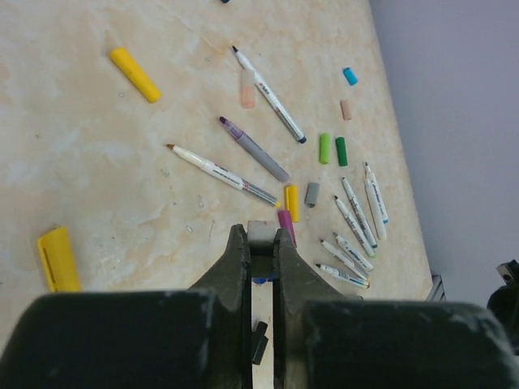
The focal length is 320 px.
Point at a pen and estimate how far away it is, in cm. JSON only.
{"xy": [289, 121], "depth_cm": 36.4}
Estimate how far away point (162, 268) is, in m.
0.224
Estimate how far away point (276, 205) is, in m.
0.323
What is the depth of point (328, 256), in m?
0.395
